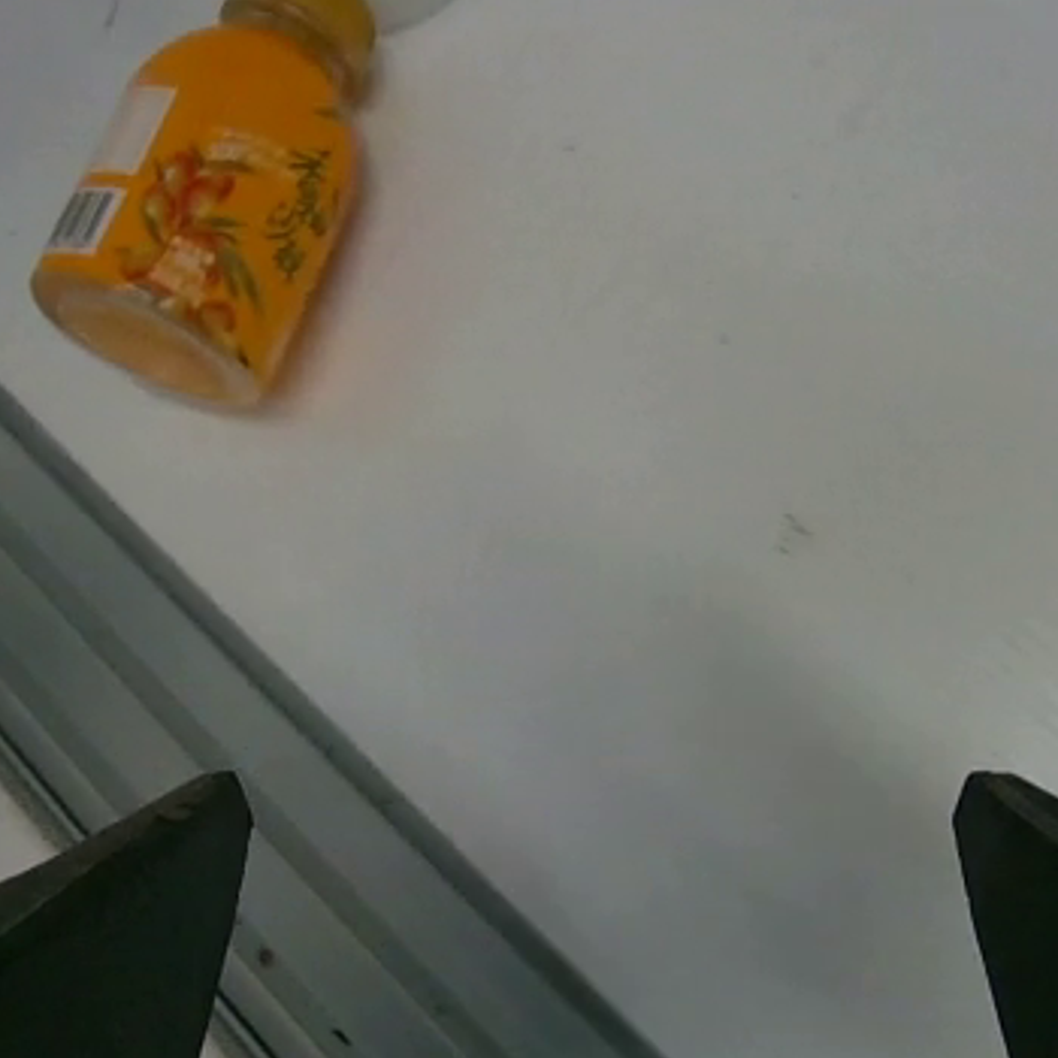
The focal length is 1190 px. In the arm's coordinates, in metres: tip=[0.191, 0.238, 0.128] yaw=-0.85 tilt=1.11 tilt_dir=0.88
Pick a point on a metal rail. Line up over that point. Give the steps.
Metal rail: pixel (352, 908)
Spot straight below the gripper: (789, 853)
Offset right in the image ~ -0.115 m
Offset up in the image ~ -0.011 m
Image right, in the arm's axes = (cos(yaw), sin(yaw)) = (cos(-0.85), sin(-0.85)) = (0.660, -0.751)
Image up, in the arm's axes = (-sin(yaw), cos(yaw)) = (0.751, 0.660)
Move = offset right * image right + offset up * image up = -0.115 * (0.660, -0.751) + (-0.011) * (0.751, 0.660) = (-0.084, 0.079) m
New position = tip + move = (0.191, 0.238) + (-0.084, 0.079) = (0.107, 0.317) m
Length of the move = sqrt((-0.084)**2 + 0.079**2) = 0.115 m
Already lined up (within 0.02 m)? 0.115 >= 0.02, so no
